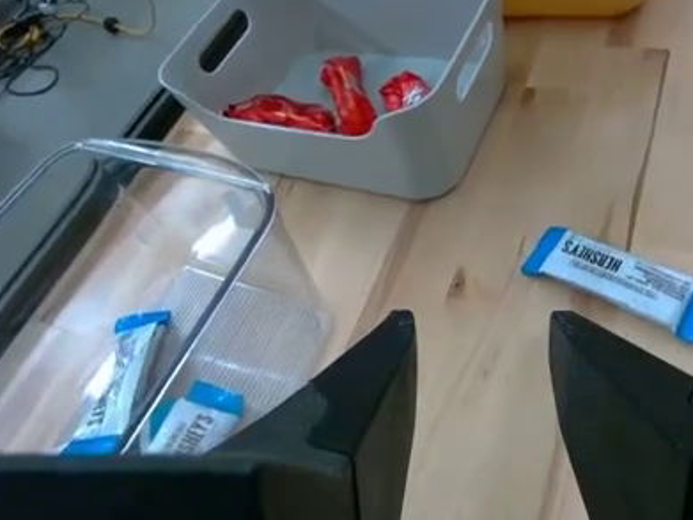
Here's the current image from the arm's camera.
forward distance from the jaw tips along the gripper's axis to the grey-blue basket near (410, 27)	0.337 m
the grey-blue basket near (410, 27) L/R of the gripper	left
